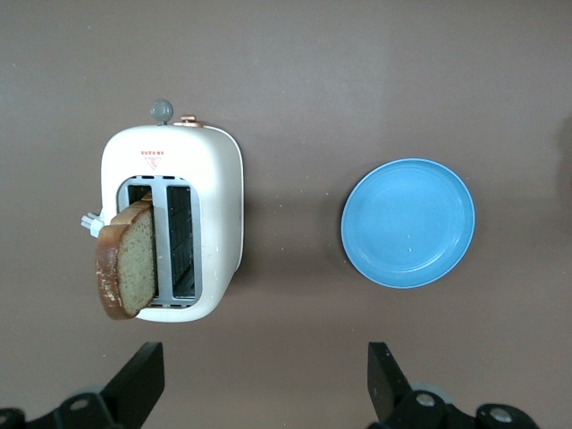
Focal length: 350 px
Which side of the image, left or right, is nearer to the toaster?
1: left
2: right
1
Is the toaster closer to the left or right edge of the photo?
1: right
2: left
2
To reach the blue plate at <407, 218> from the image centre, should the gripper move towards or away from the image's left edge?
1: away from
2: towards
1
